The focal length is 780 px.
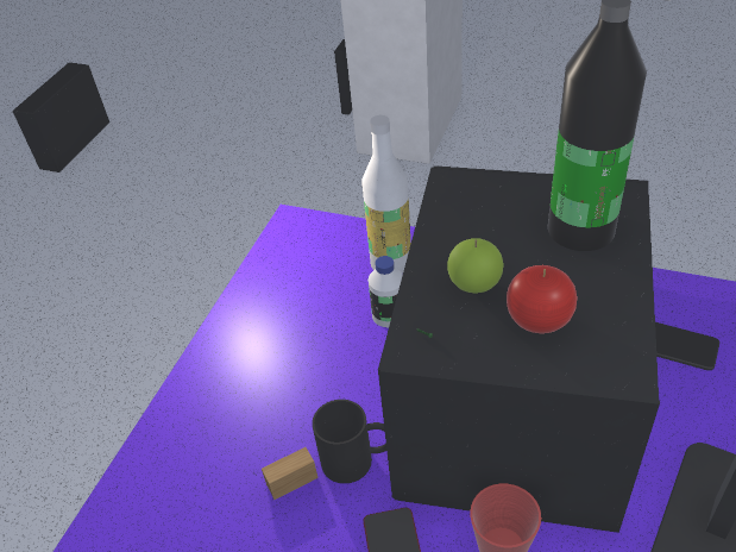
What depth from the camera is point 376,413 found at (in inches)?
46.80

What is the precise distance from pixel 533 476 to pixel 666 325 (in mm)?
439

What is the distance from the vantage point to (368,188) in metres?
1.283

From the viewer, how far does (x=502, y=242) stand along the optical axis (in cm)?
102.1

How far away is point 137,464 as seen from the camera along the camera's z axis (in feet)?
3.800

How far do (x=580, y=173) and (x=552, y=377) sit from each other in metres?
0.247

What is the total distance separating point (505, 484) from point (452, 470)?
70 mm

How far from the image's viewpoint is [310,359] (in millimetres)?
1276

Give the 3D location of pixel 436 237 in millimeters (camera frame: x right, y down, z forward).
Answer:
(92, -51, 1038)

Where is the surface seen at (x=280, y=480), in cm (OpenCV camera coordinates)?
(-12.1, 28.2, 107.2)

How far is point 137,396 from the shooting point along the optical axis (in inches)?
95.87

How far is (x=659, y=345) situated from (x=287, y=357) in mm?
601

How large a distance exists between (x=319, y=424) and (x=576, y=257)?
0.419 metres

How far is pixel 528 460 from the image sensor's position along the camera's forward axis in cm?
94.4

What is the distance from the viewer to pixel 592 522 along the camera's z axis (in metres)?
1.013

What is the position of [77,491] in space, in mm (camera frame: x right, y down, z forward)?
(-818, 609, 2206)

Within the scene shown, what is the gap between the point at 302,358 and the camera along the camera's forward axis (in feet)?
4.198
